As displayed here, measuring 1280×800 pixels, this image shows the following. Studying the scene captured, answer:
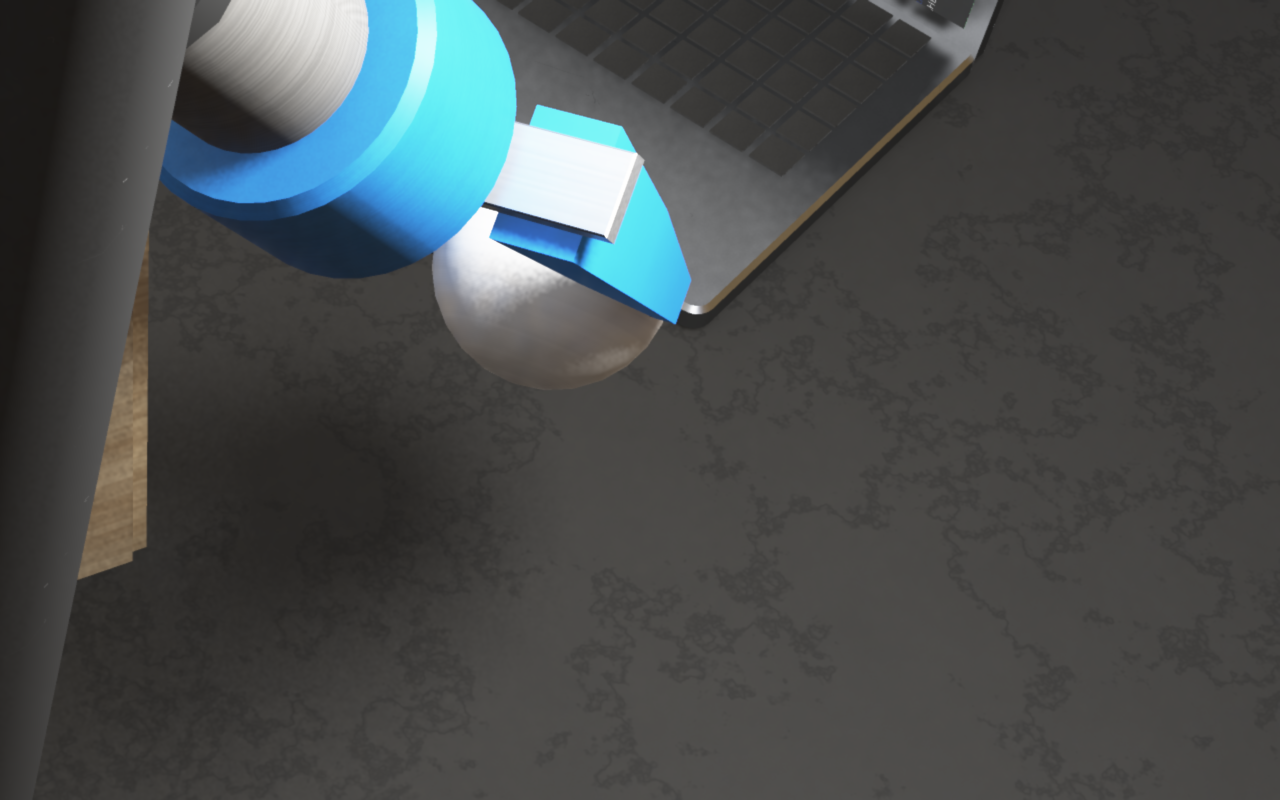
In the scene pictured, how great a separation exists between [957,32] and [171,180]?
1.856 feet

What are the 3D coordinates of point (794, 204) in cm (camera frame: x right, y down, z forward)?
(5.9, -7.5, 99.6)

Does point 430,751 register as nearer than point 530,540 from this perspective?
Yes

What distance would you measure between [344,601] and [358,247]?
306 millimetres

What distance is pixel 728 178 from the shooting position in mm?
999

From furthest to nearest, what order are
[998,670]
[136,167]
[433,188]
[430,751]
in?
[998,670]
[430,751]
[433,188]
[136,167]

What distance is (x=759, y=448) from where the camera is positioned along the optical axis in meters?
0.930

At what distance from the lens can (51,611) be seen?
44.6 cm

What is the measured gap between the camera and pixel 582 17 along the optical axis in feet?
3.432

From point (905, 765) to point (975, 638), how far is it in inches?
2.38

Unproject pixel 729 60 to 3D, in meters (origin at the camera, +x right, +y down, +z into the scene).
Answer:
(0.036, -0.136, 1.041)

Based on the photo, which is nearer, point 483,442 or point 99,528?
point 99,528

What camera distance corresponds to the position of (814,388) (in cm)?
95.3

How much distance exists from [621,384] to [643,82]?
0.483ft

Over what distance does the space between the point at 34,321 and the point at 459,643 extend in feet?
1.558

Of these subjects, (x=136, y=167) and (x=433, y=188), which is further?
(x=433, y=188)

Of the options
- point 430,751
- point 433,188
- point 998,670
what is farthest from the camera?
point 998,670

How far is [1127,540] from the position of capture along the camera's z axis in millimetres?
928

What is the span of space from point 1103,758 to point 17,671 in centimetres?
50.1

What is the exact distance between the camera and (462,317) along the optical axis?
27.43 inches

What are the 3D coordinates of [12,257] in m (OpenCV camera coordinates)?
(-0.092, -0.021, 0.381)

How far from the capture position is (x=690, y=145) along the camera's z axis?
1008mm

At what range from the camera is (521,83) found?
1016mm
